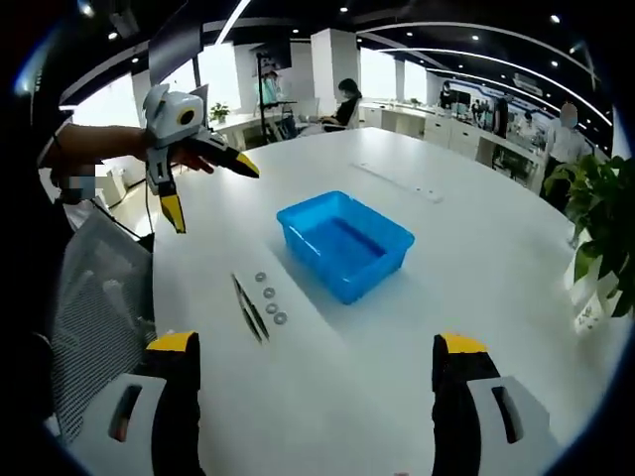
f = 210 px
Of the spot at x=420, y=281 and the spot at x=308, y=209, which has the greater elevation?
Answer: The spot at x=308, y=209
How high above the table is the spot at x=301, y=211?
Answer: 0.041 m
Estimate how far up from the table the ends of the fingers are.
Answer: 0.089 m
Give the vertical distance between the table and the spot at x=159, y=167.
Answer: 0.167 m
